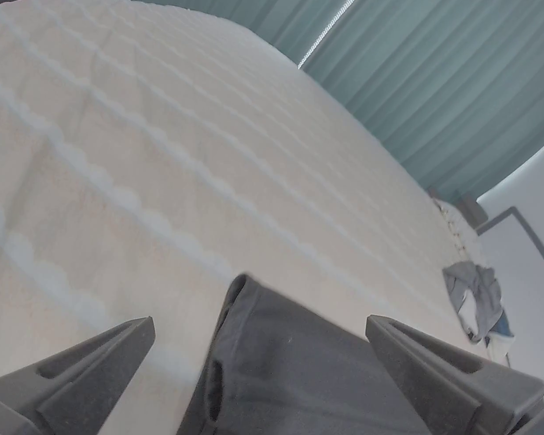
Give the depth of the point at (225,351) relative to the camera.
5.2 inches
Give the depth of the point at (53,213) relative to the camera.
4.3 inches
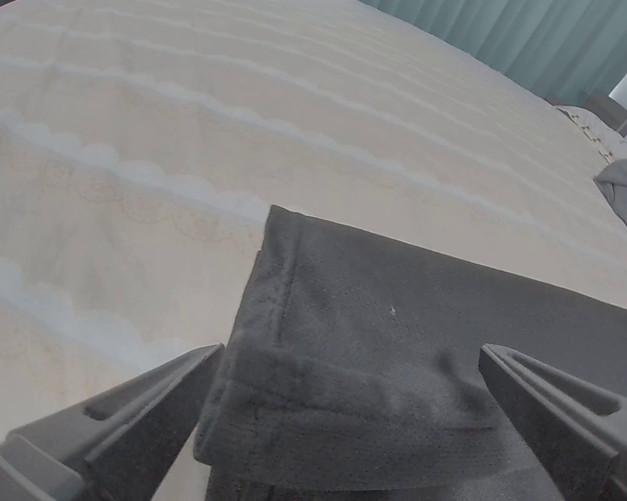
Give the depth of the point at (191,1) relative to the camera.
12.2 inches
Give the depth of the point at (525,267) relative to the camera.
6.7 inches
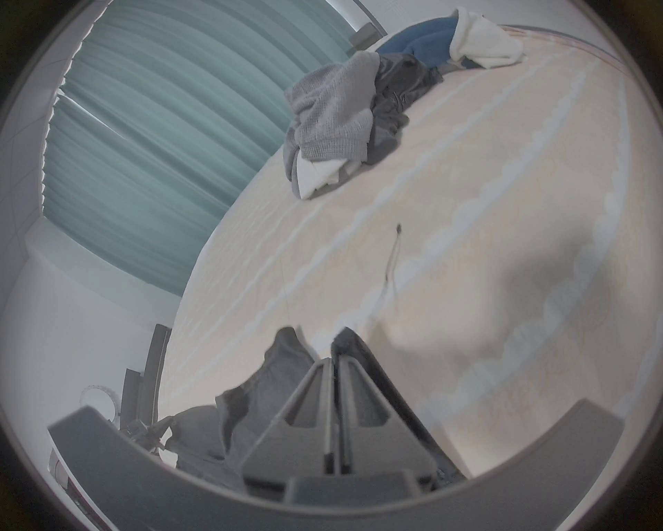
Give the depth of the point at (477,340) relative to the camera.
2.8 inches
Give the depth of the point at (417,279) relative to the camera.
4.2 inches
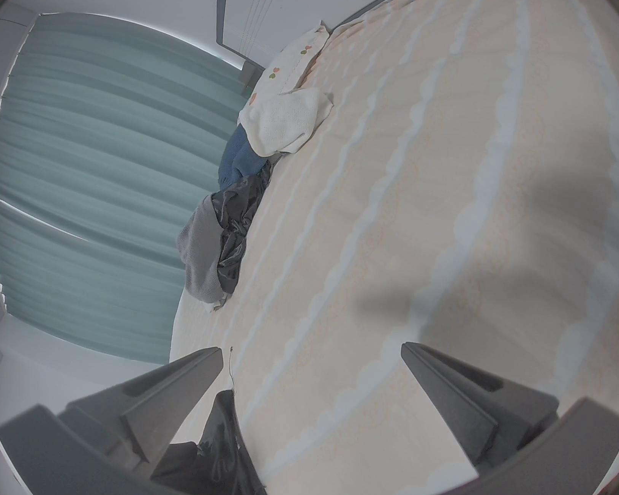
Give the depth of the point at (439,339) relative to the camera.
3.4 inches
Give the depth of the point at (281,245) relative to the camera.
10.2 inches
